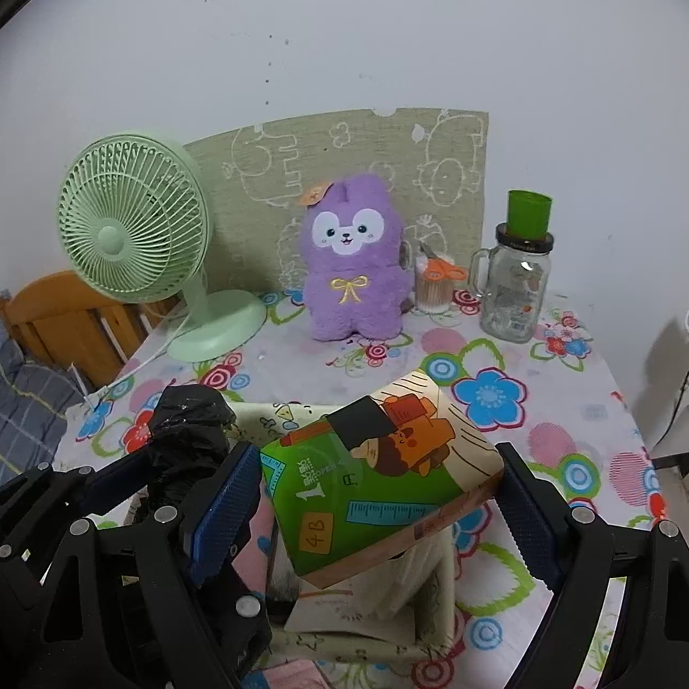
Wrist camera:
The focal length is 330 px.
- Can the hand, opened 27 centimetres, get around the purple plush toy at (357, 286)? (yes/no)
- yes
- I'd like the distance from the camera to the purple plush toy at (357, 286).
- roughly 39 centimetres
